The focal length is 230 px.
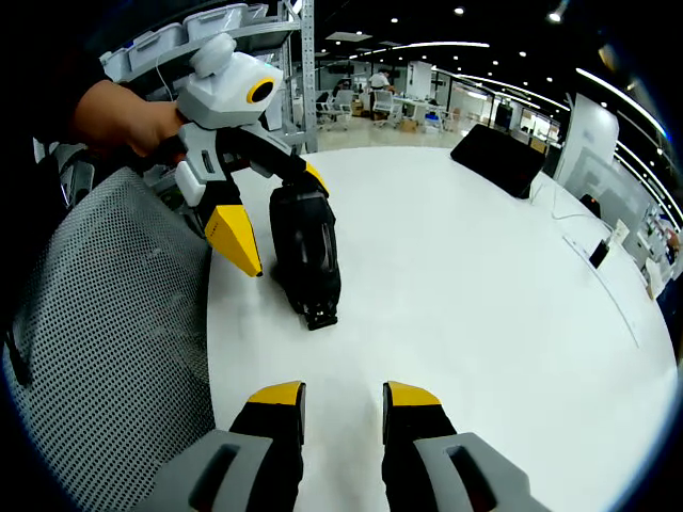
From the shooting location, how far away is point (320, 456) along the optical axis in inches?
4.19

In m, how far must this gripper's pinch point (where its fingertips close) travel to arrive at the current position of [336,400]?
0.030

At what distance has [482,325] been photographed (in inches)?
6.81

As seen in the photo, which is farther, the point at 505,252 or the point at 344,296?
the point at 505,252

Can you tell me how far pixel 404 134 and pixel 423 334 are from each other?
3568 millimetres

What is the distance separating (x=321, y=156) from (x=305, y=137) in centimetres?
40.0

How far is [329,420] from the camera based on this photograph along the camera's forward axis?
0.408 ft

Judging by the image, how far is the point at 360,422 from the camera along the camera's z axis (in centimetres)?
12.3

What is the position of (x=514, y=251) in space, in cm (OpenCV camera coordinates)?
(23.6, -2.5, 24.7)

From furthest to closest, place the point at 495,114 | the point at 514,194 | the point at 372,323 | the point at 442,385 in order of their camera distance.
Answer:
the point at 495,114, the point at 514,194, the point at 372,323, the point at 442,385

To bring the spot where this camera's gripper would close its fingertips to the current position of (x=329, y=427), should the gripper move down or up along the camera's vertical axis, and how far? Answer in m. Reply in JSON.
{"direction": "down", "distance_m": 0.041}

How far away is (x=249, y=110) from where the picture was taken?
150 millimetres

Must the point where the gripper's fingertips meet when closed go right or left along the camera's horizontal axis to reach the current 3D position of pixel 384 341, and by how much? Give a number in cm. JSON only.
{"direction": "right", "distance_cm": 2.7}

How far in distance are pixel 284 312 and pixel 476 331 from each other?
168 mm

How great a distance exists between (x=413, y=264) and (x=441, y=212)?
0.127 metres

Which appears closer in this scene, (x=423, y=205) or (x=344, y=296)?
(x=344, y=296)

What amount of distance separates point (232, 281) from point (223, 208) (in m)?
0.097

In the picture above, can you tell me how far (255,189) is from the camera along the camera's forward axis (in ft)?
1.142

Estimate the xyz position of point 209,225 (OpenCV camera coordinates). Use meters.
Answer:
(-0.092, -0.030, 0.134)

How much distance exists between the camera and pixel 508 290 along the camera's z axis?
20.0cm

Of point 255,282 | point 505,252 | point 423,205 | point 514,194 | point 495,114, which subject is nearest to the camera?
point 255,282

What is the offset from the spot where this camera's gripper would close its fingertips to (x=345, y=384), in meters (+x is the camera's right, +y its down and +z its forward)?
(-0.003, 0.019, 0.018)

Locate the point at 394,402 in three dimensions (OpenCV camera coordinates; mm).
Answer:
(21, 56, 81)

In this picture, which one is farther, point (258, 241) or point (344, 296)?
point (258, 241)

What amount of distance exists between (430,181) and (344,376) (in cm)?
36.6

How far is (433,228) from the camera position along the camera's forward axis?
26.9 centimetres

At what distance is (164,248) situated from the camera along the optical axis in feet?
0.607
